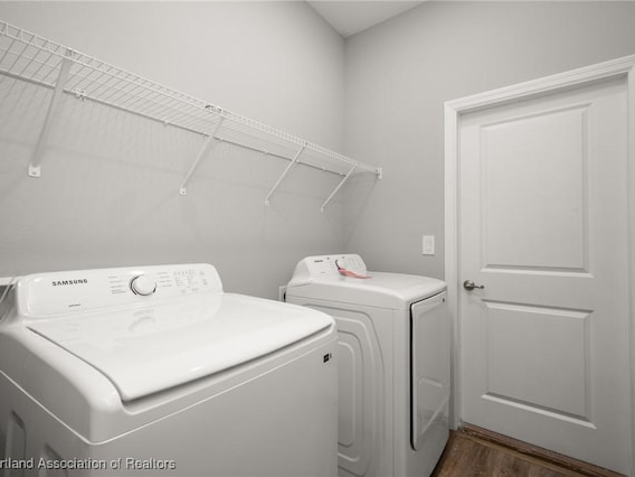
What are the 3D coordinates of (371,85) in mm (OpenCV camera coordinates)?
(423, -1181, 2440)

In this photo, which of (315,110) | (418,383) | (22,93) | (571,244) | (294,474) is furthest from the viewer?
(315,110)

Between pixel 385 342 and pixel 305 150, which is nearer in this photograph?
pixel 385 342

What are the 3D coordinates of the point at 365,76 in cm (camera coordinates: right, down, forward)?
(38, -127, 248)

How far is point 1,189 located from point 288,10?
1.86 m

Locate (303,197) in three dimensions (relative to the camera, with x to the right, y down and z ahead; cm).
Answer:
(-9, -28, 215)

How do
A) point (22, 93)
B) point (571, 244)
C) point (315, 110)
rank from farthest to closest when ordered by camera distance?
point (315, 110) > point (571, 244) > point (22, 93)

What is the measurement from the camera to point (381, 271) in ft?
7.70

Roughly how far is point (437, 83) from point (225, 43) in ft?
4.48

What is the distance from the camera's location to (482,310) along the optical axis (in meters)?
1.99

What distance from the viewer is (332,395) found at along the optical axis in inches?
40.5

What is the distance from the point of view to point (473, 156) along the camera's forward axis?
2.03 m

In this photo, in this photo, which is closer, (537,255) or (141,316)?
(141,316)

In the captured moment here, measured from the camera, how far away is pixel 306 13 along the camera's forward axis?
2.22 metres

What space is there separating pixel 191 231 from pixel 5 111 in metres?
0.73

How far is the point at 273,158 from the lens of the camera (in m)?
1.95

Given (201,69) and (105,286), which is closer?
(105,286)

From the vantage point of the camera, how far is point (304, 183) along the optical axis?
85.0 inches

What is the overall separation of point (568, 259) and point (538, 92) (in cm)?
96

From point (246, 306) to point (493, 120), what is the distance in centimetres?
188

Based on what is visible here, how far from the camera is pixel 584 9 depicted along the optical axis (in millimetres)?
1634

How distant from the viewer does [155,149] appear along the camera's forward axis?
1410 millimetres

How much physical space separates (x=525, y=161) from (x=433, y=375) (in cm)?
136
